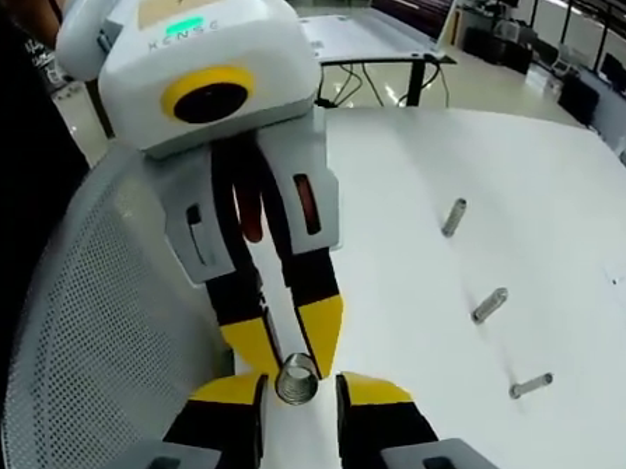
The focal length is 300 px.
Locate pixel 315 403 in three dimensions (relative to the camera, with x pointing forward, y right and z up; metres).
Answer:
(0.231, 0.004, -0.149)

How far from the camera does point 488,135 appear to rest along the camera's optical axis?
0.523m

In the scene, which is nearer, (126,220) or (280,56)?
(280,56)

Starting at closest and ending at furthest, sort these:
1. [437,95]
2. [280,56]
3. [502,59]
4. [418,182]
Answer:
[280,56] → [418,182] → [437,95] → [502,59]

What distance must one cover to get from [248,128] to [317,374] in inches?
4.72

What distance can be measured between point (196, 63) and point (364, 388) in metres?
0.111

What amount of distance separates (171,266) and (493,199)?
452mm

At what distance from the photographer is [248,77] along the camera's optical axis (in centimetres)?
7.0

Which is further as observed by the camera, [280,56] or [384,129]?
[384,129]

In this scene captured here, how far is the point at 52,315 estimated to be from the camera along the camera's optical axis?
145 mm

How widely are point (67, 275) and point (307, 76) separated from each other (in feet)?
0.713

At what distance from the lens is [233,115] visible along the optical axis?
8.6 centimetres

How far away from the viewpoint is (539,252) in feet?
1.093

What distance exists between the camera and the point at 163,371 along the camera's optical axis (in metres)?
0.238

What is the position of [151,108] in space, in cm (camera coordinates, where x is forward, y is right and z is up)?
(7.0, -4.5, 3.7)

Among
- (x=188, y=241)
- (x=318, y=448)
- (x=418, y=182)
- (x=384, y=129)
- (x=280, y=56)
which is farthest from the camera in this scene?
(x=384, y=129)

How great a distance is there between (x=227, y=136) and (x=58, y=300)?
179 millimetres

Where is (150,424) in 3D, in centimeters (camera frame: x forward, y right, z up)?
(19.9, -14.6, -17.3)

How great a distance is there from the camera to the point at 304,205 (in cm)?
12.8

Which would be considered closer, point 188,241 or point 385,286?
point 188,241

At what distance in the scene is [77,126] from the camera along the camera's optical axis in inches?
88.13

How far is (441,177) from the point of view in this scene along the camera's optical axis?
0.424 metres

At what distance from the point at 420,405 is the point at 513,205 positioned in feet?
1.115
